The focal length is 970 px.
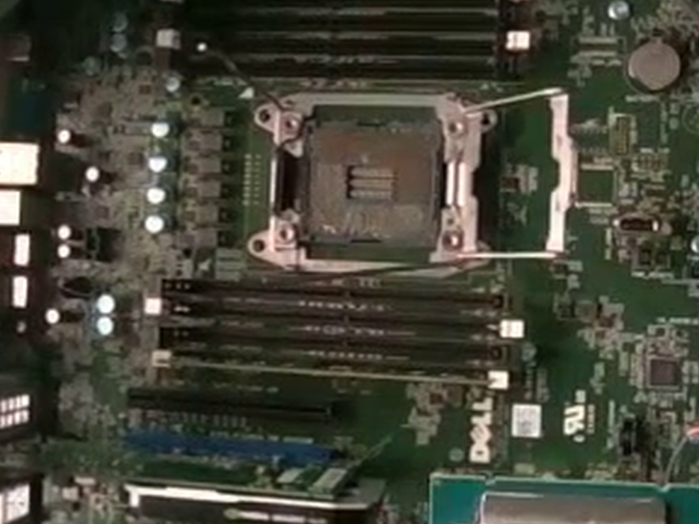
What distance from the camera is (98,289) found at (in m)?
0.422

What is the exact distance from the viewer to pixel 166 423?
0.415 metres

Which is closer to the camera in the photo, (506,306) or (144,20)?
(506,306)

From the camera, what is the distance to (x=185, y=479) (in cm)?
37.3

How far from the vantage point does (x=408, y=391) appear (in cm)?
39.7

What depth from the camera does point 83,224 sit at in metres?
0.423

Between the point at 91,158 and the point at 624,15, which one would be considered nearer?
the point at 624,15

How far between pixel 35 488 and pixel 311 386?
0.132 metres

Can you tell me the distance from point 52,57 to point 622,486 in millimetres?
349

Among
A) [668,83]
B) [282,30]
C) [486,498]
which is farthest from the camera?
[282,30]

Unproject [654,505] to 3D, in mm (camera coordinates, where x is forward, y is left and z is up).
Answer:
(154, -49, -39)

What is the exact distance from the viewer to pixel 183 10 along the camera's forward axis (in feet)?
1.351

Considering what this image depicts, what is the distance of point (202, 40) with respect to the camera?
1.356 feet

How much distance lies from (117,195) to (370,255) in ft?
0.378

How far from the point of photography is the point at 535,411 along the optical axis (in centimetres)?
38.7

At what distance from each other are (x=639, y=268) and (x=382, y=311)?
0.105 meters

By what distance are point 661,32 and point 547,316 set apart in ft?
0.400

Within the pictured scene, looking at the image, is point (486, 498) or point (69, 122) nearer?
point (486, 498)

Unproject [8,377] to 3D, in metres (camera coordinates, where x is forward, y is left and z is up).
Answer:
(0.400, 0.141, -0.048)

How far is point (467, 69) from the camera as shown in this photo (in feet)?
1.293

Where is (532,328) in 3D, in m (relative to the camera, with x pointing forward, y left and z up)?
(0.389, -0.074, -0.027)

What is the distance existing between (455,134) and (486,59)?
0.034 meters

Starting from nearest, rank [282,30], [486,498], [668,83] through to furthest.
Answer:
[486,498]
[668,83]
[282,30]
